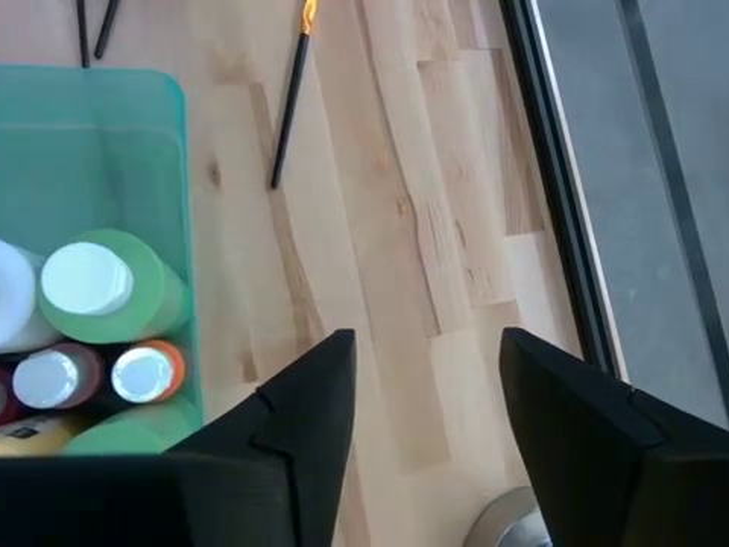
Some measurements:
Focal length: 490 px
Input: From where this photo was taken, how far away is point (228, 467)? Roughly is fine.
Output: It's 4 cm away.
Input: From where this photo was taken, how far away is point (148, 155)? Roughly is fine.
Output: It's 36 cm away.
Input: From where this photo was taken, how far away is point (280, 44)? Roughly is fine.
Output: It's 40 cm away.
